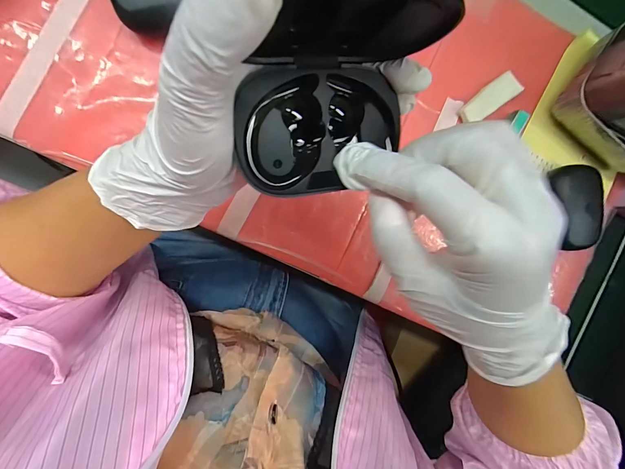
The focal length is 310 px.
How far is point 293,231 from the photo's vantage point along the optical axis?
29.8cm

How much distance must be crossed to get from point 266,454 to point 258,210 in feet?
0.629

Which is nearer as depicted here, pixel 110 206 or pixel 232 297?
pixel 110 206

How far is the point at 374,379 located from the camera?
265 mm

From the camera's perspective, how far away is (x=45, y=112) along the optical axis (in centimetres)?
27.3

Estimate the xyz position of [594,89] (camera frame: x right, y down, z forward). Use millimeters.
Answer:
(261, -134, 284)

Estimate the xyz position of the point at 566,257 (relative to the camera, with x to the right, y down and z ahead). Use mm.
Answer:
(279, 26, 338)

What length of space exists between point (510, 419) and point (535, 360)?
0.092 meters

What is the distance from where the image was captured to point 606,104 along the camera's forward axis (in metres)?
0.288

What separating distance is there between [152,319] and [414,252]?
17.8 centimetres

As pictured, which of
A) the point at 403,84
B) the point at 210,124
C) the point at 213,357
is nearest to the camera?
the point at 210,124

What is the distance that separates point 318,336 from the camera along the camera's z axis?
14.22 inches

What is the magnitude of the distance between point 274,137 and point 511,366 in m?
0.168

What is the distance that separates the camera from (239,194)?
0.291m

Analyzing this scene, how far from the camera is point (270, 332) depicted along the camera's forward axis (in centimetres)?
28.7

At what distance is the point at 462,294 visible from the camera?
0.136 metres

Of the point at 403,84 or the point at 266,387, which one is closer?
the point at 403,84

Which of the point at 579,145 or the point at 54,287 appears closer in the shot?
the point at 54,287

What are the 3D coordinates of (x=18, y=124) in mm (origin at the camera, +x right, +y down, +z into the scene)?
(-255, -95, 265)

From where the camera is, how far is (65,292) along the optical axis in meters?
0.202

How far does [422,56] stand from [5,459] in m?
0.404

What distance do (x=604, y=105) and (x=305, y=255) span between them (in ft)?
1.040

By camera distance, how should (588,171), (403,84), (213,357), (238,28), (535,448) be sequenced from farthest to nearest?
(588,171), (535,448), (213,357), (403,84), (238,28)
